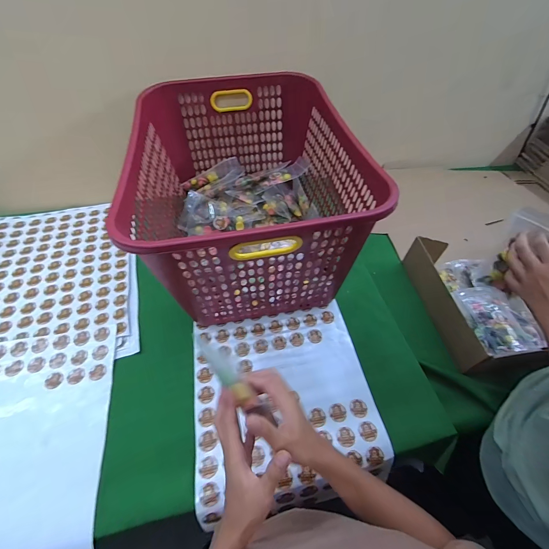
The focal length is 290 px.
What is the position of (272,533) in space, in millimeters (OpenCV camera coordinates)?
(-2, 328, 373)

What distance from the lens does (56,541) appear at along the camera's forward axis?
0.443 metres

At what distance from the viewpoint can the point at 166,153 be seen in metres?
0.747

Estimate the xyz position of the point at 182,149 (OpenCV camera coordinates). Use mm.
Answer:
(-247, -339, 791)

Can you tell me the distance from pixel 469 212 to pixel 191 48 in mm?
1052

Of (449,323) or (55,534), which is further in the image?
(449,323)

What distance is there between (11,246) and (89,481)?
0.646m

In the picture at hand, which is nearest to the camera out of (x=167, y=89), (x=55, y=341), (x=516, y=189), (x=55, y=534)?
(x=55, y=534)

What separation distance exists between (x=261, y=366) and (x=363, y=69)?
4.926ft

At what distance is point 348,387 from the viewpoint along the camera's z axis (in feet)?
1.844

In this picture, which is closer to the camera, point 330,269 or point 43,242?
point 330,269

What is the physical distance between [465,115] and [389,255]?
66.0 centimetres

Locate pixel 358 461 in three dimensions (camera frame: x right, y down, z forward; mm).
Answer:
(140, 311, 490)

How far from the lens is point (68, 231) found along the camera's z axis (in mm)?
825

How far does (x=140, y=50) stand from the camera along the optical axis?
0.622 metres

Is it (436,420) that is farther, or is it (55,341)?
(55,341)

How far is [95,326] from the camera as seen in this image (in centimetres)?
63.3

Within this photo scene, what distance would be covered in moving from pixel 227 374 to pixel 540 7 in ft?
4.080

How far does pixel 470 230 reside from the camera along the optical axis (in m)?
1.115

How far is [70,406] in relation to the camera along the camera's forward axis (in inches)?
21.14

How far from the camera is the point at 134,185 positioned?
0.517 meters

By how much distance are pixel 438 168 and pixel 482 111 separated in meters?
0.227

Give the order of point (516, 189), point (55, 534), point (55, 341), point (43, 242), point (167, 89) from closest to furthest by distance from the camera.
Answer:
point (55, 534)
point (55, 341)
point (167, 89)
point (43, 242)
point (516, 189)
